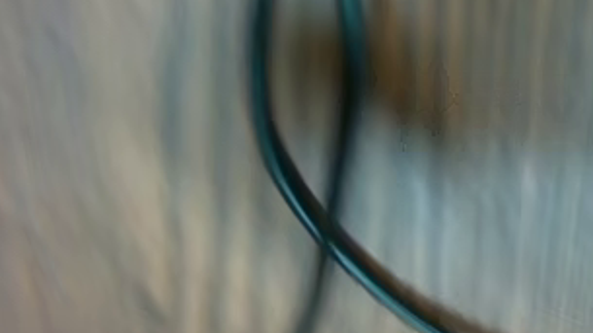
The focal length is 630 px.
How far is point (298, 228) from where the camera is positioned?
16.1cm

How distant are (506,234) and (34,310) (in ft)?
0.429

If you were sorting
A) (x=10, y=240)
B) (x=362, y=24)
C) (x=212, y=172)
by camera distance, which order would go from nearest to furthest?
(x=362, y=24) < (x=212, y=172) < (x=10, y=240)

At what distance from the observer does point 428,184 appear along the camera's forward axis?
0.488 ft

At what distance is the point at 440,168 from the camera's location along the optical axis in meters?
0.147

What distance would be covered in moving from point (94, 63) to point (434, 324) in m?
0.106

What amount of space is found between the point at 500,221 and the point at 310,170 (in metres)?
0.048

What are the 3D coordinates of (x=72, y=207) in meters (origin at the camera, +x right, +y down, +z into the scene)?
(-0.056, 0.010, 0.172)

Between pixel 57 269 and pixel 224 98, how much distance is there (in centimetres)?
7.0

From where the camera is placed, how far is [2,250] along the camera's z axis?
181 millimetres

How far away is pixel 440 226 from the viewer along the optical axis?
152 mm

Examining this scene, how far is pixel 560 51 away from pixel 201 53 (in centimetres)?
8.1

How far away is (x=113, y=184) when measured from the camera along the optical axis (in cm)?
16.7

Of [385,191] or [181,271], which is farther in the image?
[181,271]

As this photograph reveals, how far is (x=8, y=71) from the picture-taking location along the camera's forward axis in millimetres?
161

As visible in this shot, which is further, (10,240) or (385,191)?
(10,240)

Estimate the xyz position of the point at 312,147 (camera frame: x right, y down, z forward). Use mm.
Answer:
(4, -5, 152)

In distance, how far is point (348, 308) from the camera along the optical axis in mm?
167

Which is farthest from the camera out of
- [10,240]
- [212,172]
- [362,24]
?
[10,240]

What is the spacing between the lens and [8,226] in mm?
178

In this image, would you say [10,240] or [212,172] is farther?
[10,240]

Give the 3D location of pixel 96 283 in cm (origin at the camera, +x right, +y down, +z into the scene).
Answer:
(-5.3, 3.1, 18.0)

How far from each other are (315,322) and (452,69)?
0.252 feet
